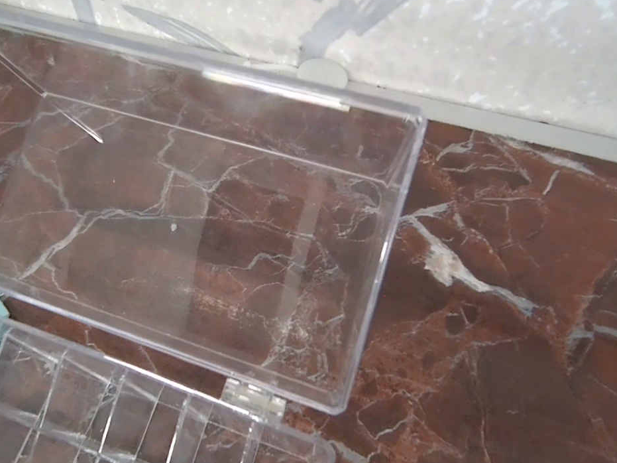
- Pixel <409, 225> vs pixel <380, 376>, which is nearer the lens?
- Pixel <380, 376>
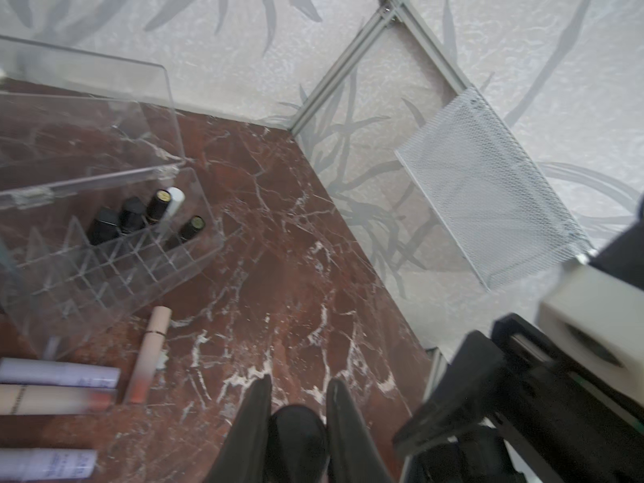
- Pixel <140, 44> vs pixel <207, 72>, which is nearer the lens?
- Pixel <140, 44>
